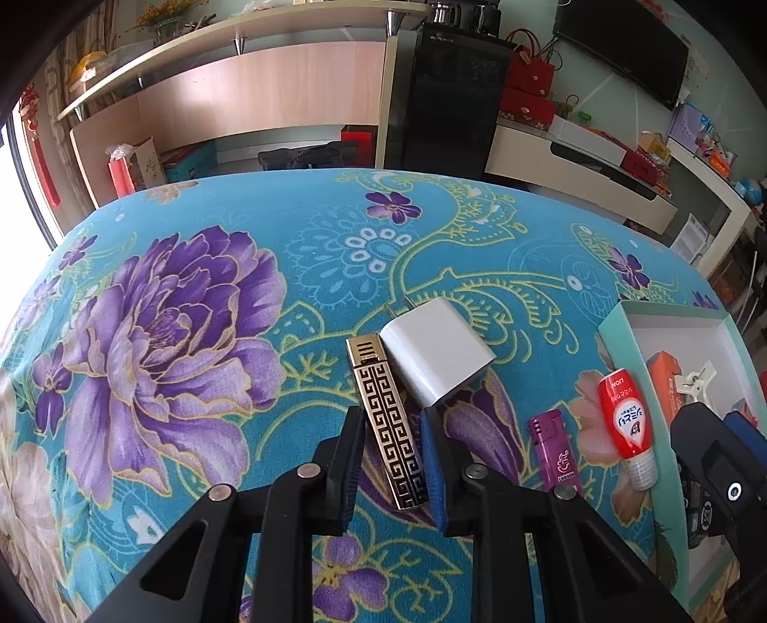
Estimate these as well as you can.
If I tell a helper to swap the red-and-white tube with the gold patterned lighter, in which direction would they carry the gold patterned lighter across the image, right or left? Right
A person facing the same way as the camera: which side of the gold patterned lighter is the red-and-white tube on for them, left or right? Right
If air were blown at the teal floral cloth located at (174, 353) from the outside inward toward the photo's middle, which way would the teal floral cloth located at (174, 353) be pushed, left or right? Right
